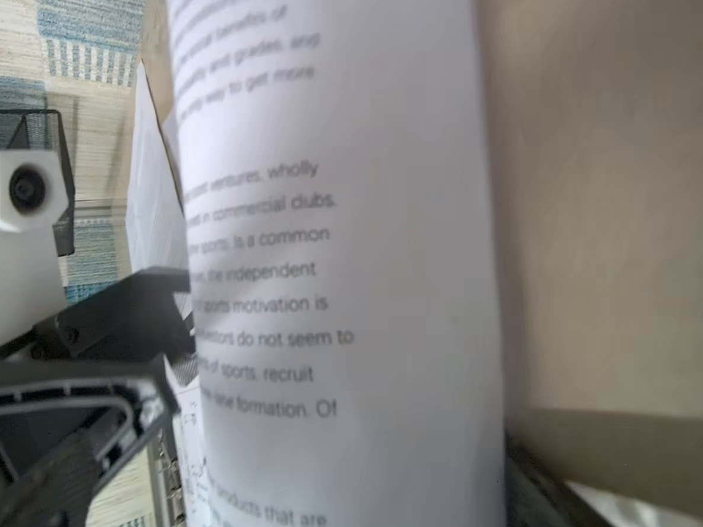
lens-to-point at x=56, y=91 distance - 19.2 inches
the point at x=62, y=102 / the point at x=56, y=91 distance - 0.8 inches
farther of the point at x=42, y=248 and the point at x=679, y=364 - The point at x=42, y=248
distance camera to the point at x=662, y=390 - 3.2 inches
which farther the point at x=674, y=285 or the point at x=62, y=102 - The point at x=62, y=102
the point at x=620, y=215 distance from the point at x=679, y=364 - 1.0 inches
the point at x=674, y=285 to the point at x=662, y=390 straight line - 0.7 inches
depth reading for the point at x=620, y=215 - 3.2 inches
